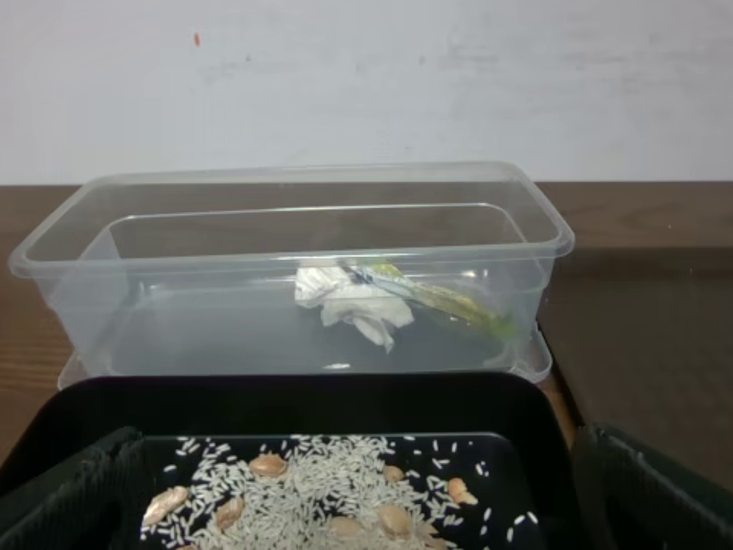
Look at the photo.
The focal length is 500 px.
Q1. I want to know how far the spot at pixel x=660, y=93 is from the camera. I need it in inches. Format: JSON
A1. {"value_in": 21.2}

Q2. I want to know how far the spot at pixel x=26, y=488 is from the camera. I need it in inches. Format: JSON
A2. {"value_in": 2.6}

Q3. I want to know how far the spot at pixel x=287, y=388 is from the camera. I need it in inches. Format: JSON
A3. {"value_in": 10.8}

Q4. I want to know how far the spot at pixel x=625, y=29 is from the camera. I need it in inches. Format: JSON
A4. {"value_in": 19.9}

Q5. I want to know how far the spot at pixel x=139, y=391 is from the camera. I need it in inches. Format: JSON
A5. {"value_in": 10.8}

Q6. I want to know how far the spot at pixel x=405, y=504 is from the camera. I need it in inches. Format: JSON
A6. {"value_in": 9.8}

